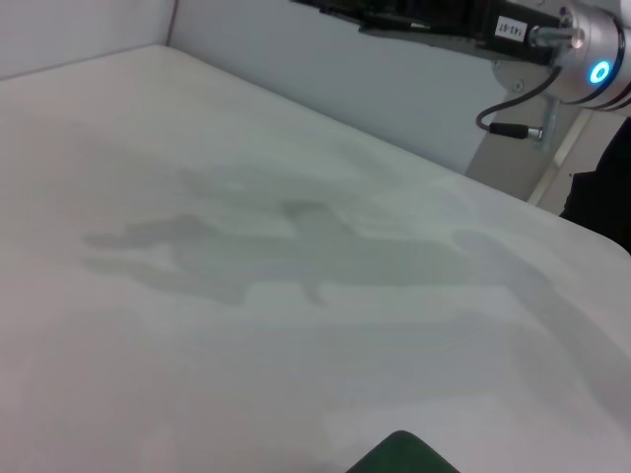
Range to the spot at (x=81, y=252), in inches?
13.1 in
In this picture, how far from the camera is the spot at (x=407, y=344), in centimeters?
36.7 cm
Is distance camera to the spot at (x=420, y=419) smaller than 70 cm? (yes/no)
yes
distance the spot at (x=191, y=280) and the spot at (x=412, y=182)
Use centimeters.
33.6 cm
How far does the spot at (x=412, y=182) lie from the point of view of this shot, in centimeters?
62.0 cm
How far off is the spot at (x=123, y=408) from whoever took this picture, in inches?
10.0 in
